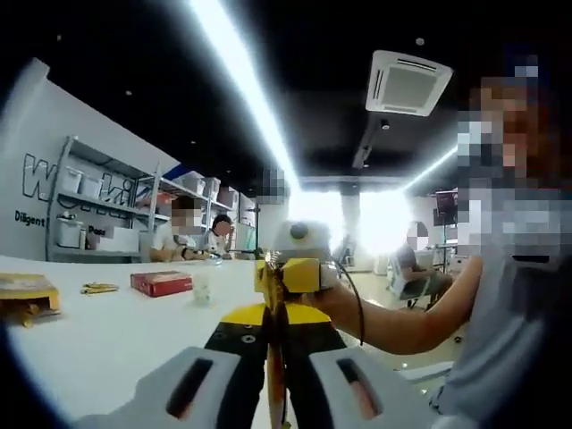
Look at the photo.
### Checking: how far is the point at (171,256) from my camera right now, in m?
1.31 m

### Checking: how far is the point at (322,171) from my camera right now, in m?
4.76 m

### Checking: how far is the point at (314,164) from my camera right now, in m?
4.45 m

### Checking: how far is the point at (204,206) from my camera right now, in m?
3.78 m

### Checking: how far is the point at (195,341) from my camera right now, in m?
0.27 m

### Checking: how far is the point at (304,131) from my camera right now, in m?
3.14 m

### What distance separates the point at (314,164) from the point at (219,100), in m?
2.82 m

